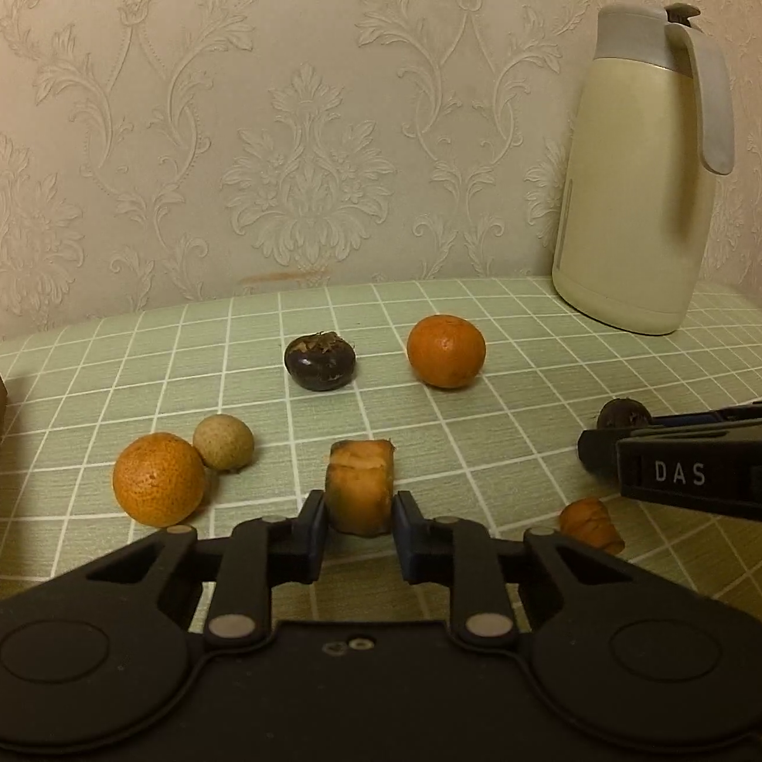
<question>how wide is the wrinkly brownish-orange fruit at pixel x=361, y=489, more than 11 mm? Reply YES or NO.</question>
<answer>YES</answer>
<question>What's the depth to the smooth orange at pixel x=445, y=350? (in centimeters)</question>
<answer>Approximately 22.4 cm</answer>
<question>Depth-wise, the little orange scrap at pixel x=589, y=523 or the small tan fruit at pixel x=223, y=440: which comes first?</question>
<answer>The little orange scrap</answer>
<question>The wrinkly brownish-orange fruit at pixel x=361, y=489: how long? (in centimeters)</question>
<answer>Approximately 3.4 cm</answer>
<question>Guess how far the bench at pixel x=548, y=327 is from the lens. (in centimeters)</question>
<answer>Approximately 30.5 cm</answer>
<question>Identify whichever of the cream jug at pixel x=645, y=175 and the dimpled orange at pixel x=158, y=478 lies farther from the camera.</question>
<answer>The cream jug</answer>
